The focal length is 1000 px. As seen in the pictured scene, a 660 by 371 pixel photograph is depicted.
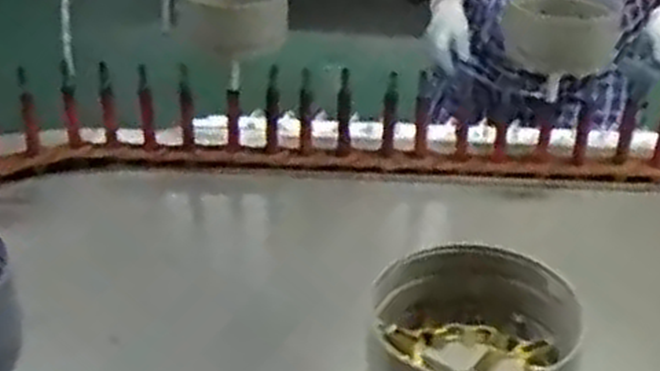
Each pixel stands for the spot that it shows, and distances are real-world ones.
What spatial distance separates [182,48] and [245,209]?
222mm

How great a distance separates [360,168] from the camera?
4.372ft

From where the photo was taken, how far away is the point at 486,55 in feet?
6.624

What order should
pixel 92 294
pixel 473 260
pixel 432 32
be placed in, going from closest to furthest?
pixel 473 260 < pixel 92 294 < pixel 432 32

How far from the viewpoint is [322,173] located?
1.334m

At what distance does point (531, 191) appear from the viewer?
128.6 cm

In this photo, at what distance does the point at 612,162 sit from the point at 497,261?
0.703 meters

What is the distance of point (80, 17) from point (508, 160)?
1.501 meters

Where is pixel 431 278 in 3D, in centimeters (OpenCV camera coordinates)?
(7.0, 6.5, 69.2)

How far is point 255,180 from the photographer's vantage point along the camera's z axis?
4.388 ft

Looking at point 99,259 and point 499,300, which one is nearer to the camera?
point 499,300

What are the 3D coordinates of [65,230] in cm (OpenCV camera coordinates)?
(-32.9, 5.6, 124.8)

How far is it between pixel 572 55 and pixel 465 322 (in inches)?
23.67

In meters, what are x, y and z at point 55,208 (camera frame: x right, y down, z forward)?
(-0.347, 0.029, 1.273)

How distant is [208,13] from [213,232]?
0.920ft

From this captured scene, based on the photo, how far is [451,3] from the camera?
1.882 metres

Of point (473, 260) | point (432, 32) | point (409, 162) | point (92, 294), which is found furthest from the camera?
point (432, 32)

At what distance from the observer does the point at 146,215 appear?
1286 millimetres

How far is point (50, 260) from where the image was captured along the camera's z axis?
1.214m

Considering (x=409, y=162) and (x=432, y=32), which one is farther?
(x=432, y=32)

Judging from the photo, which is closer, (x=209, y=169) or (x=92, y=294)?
(x=92, y=294)

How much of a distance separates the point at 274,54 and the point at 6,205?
0.387m

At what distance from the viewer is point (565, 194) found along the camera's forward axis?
127.4 cm
